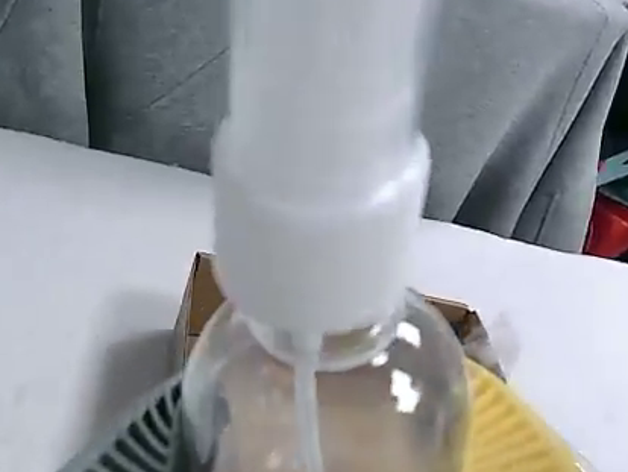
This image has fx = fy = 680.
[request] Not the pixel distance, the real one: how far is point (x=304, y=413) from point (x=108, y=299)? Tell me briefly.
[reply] As the crow flies, point (x=304, y=413) to point (x=108, y=299) is 25.4 centimeters.
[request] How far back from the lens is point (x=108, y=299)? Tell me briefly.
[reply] The image puts point (x=108, y=299) at a depth of 35.4 centimeters.
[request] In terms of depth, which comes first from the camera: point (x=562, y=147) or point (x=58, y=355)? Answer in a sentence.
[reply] Comparing point (x=562, y=147) with point (x=58, y=355), the nearer to the camera is point (x=58, y=355).
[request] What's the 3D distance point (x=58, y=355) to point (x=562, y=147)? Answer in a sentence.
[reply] A string stretched from point (x=58, y=355) to point (x=562, y=147) would measure 43.9 centimeters.
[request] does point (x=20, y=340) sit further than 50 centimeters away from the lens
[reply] no
